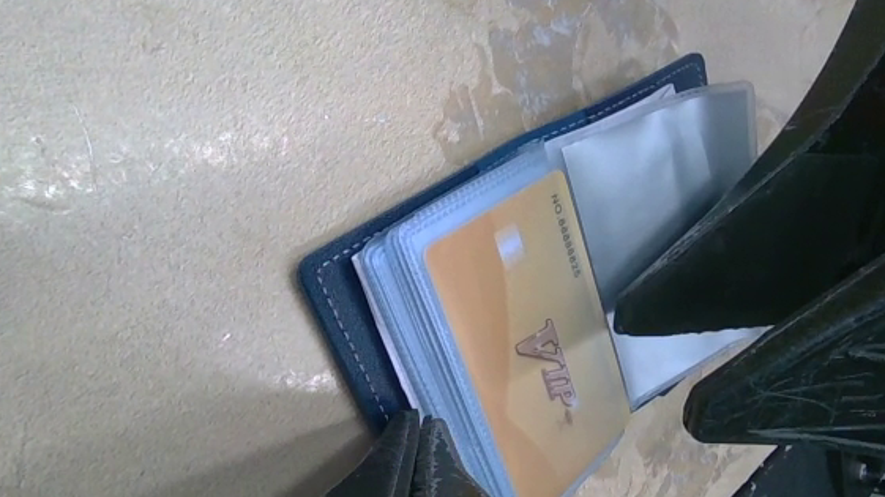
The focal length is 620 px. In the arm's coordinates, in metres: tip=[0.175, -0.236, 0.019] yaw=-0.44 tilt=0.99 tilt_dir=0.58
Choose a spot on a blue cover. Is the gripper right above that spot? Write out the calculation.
Blue cover: pixel (328, 280)
Spot straight below the gripper: (398, 424)
Offset right in the picture ≈ -0.023 m
Offset up in the picture ≈ 0.035 m
Picture right, in the arm's axes = (cos(yaw), sin(yaw)) = (cos(-0.44), sin(-0.44)) = (0.905, -0.426)
Picture up, in the arm's axes = (-sin(yaw), cos(yaw)) = (0.426, 0.905)
Move = offset right × picture right + offset up × picture up = -0.023 × (0.905, -0.426) + 0.035 × (0.426, 0.905) = (-0.006, 0.041) m
Target = tip + move = (0.175, -0.236) + (-0.006, 0.041) = (0.169, -0.195) m
Distance to move = √((-0.006)² + 0.041²) = 0.041 m
Lined up (within 0.02 m)? 0.041 ≥ 0.02, so no
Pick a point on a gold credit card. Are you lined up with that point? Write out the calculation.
Gold credit card: pixel (511, 275)
Spot straight below the gripper: (398, 424)
Offset right in the picture ≈ 0.024 m
Offset up in the picture ≈ 0.038 m
Picture right, in the arm's axes = (cos(yaw), sin(yaw)) = (cos(-0.44), sin(-0.44)) = (0.905, -0.426)
Picture up, in the arm's axes = (-sin(yaw), cos(yaw)) = (0.426, 0.905)
Move = offset right × picture right + offset up × picture up = 0.024 × (0.905, -0.426) + 0.038 × (0.426, 0.905) = (0.038, 0.024) m
Target = tip + move = (0.175, -0.236) + (0.038, 0.024) = (0.213, -0.212) m
Distance to move = √(0.038² + 0.024²) = 0.045 m
Lined up (within 0.02 m)? 0.045 ≥ 0.02, so no
